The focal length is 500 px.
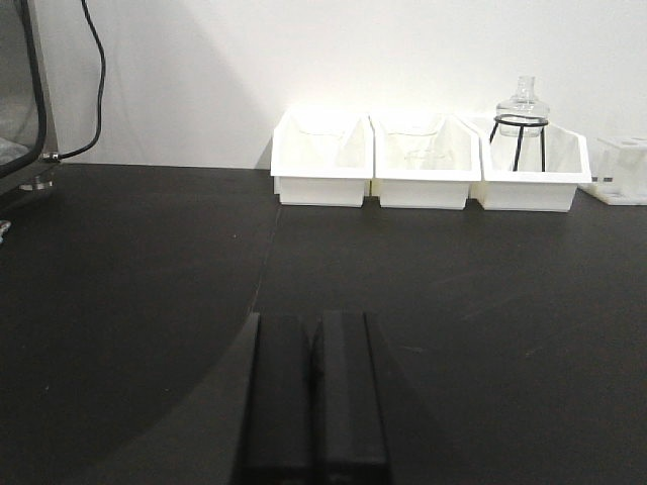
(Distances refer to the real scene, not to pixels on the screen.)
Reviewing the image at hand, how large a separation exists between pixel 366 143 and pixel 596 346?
421 mm

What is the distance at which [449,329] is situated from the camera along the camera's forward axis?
1.553 ft

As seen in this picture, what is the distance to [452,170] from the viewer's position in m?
0.82

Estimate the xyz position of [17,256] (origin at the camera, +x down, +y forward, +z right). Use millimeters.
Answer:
(41, 600, -355)

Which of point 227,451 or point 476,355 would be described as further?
point 476,355

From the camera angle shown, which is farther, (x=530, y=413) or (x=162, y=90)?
(x=162, y=90)

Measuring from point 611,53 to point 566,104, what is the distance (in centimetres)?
10.7

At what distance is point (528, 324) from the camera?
0.48 m

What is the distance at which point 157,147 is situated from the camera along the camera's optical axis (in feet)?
3.21

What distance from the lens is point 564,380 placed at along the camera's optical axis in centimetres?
41.0

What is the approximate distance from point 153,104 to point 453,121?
1.807 ft

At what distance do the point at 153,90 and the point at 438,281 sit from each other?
65.6 centimetres

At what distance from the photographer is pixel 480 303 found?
20.44 inches

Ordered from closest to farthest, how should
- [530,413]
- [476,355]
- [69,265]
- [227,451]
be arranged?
[227,451] → [530,413] → [476,355] → [69,265]

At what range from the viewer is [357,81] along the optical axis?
3.024 feet

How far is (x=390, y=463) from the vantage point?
7.1 cm

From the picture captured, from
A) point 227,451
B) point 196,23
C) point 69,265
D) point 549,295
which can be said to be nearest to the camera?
point 227,451

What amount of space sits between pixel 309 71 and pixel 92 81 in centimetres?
40.0

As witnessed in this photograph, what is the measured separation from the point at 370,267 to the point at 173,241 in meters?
0.26

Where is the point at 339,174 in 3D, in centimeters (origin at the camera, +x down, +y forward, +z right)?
(-7.1, 74.5, 3.4)

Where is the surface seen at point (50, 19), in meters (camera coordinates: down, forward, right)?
(-0.356, 0.886, -0.468)

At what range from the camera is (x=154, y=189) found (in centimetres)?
84.6

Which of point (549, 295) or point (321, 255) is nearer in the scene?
point (549, 295)
